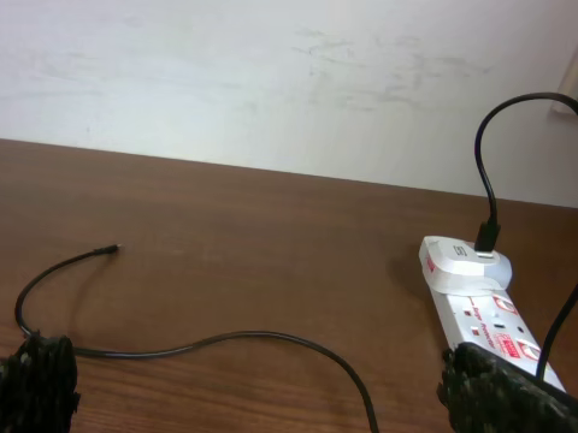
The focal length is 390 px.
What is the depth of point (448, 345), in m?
0.33
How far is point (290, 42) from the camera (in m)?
0.54
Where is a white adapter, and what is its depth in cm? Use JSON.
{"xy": [466, 274], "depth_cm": 33.7}
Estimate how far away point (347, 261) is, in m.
0.43
